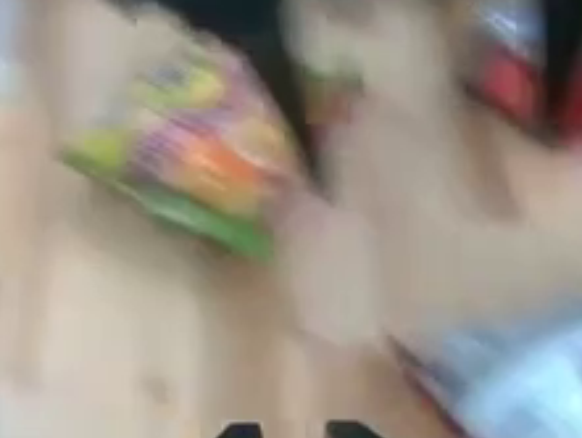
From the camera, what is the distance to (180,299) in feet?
1.29

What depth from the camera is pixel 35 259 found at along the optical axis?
0.39m

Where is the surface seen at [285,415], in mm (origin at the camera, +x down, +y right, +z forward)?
(84, -3, 358)

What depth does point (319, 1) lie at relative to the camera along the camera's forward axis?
570mm

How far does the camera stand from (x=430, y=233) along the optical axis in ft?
1.46

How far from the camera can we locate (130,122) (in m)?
0.40

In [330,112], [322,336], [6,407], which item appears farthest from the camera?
[330,112]

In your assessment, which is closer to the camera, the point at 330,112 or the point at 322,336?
the point at 322,336

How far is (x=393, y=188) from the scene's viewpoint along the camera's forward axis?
462mm

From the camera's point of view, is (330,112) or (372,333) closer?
(372,333)

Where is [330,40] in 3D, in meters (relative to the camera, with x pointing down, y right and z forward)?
(-0.108, 0.023, 0.543)

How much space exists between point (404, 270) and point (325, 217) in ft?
0.16

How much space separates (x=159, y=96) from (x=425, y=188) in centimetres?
15.0

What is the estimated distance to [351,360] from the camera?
38.3 cm

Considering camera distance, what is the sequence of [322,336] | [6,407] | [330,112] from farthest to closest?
1. [330,112]
2. [322,336]
3. [6,407]

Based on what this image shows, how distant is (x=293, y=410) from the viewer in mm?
361

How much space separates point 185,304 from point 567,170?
0.772 ft

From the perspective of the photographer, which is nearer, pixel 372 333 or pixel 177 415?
pixel 177 415

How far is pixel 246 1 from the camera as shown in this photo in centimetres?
22.5

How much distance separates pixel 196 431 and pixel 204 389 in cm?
2.1

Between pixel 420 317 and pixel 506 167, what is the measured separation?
0.12m

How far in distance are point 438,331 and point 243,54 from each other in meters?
0.21

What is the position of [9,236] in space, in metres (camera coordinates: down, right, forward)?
(0.008, -0.135, 0.402)
